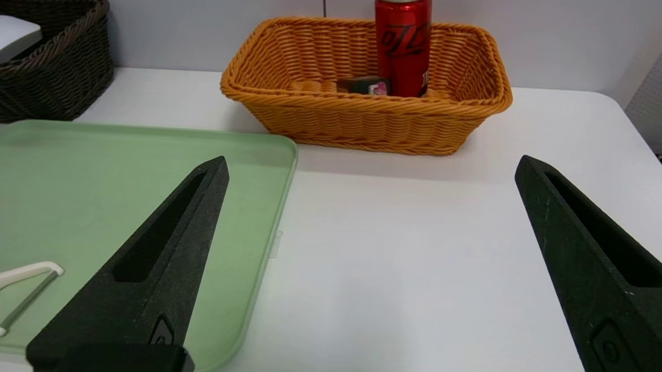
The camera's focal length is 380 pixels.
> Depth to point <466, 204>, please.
375 mm
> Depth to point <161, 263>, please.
80 mm
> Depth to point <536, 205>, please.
112 mm
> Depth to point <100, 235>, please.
355 mm
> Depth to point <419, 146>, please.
414 mm
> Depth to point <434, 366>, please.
262 mm
